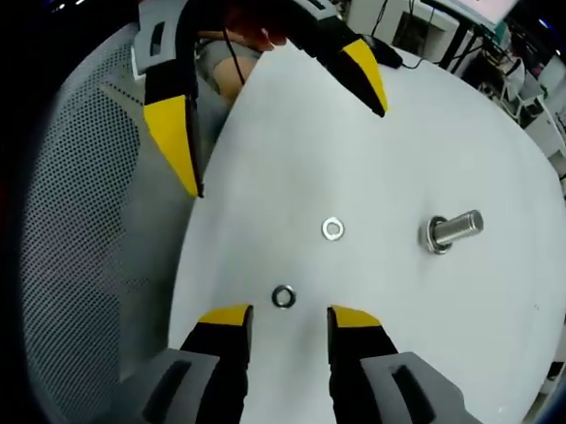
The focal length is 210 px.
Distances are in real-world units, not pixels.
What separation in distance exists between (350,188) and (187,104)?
0.148 meters

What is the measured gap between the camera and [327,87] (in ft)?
0.726

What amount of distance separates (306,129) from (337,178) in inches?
2.49

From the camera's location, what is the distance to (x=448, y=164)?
0.185 m

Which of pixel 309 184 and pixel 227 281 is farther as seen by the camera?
pixel 309 184

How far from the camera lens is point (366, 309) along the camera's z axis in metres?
0.146

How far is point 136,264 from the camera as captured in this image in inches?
5.69

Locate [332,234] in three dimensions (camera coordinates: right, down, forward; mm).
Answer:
(41, 19, 166)

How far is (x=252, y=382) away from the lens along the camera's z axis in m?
0.129

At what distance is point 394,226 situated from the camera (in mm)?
166

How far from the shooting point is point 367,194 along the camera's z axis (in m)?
0.176

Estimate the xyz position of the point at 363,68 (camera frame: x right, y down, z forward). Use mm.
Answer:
(45, -80, 87)

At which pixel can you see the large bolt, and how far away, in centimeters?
(452, 230), 12.2 centimeters

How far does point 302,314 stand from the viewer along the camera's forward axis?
0.147 meters

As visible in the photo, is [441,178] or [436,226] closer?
[436,226]

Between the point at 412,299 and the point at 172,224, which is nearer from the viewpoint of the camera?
the point at 412,299

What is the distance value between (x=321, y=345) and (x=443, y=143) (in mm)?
269

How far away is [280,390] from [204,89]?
30.4 cm
